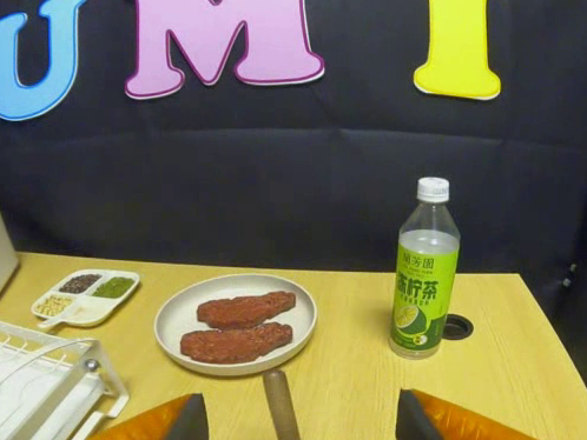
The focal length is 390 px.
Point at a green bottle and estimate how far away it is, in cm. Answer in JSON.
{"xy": [427, 234], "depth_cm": 33.5}
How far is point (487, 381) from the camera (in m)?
0.339
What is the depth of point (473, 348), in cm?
39.0
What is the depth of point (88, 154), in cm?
63.5
